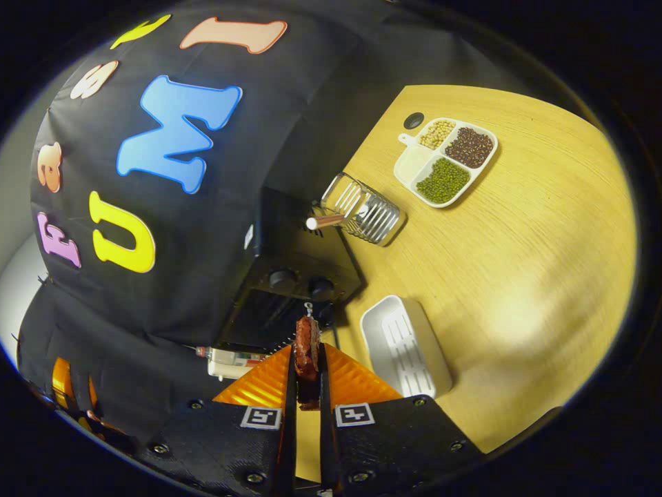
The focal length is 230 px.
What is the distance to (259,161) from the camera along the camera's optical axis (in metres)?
0.499

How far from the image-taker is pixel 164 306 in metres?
0.664

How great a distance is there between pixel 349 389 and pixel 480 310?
0.183 metres

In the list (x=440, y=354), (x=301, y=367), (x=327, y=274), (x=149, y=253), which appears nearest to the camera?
(x=301, y=367)

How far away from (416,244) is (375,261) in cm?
8.4

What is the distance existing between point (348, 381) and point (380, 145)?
48.8 cm

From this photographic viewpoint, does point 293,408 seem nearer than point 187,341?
Yes

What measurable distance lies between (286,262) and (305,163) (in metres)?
0.357

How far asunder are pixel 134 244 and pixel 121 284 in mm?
255

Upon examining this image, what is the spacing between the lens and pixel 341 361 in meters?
0.105

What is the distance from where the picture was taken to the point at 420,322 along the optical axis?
220 millimetres

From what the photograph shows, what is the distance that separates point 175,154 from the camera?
423mm

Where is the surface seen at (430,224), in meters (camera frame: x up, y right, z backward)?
(0.038, 0.139, -0.283)

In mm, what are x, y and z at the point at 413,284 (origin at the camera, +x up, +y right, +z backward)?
(-52, 111, -276)

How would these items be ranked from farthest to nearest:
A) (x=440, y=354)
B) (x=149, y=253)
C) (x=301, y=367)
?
(x=149, y=253) > (x=440, y=354) > (x=301, y=367)

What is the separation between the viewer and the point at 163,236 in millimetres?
551

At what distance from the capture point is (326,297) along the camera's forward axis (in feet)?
1.071

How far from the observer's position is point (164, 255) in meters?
0.589

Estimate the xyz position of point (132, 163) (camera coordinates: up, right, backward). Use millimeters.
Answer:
(280, -533, -374)

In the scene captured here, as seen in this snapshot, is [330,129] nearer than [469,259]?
No

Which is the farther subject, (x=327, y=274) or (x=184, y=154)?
(x=184, y=154)

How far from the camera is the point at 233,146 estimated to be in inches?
18.15

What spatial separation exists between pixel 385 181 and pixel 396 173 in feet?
0.146
